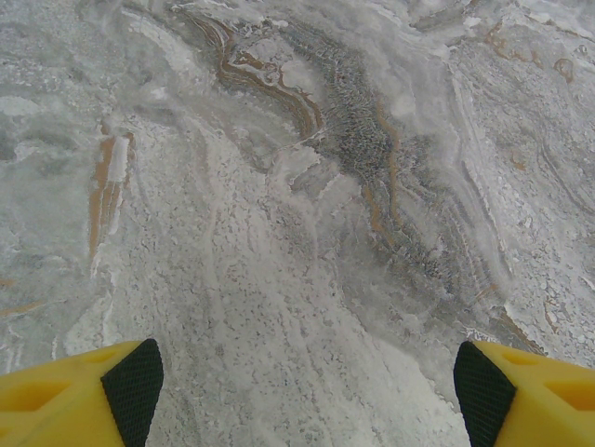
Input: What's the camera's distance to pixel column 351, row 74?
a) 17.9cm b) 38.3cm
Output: a) 17.9cm
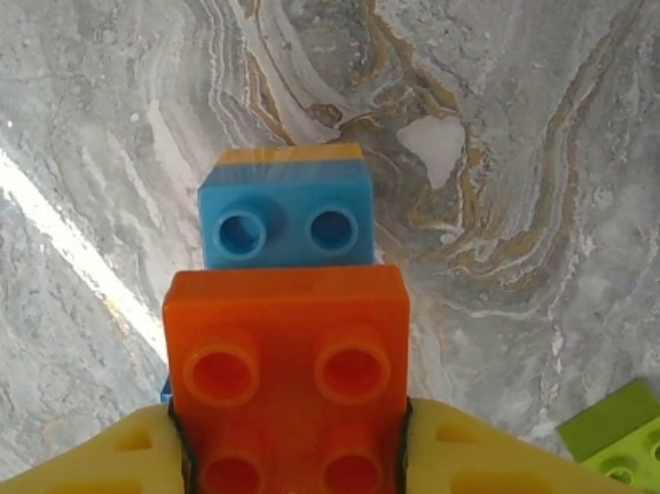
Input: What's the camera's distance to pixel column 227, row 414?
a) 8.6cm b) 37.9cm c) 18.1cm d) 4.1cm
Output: a) 8.6cm
